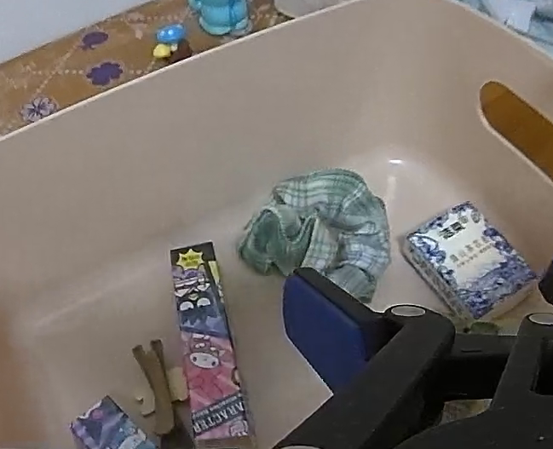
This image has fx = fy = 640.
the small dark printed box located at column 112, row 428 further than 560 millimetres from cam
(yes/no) no
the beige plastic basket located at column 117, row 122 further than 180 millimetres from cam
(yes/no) yes
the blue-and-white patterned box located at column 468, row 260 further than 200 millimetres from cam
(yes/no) yes
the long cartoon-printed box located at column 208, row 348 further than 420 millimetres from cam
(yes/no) no
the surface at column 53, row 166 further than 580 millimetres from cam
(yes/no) no
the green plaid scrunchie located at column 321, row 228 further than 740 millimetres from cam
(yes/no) no
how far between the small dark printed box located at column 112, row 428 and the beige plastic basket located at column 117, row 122 144 millimetres
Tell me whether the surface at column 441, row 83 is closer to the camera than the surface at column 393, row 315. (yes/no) no
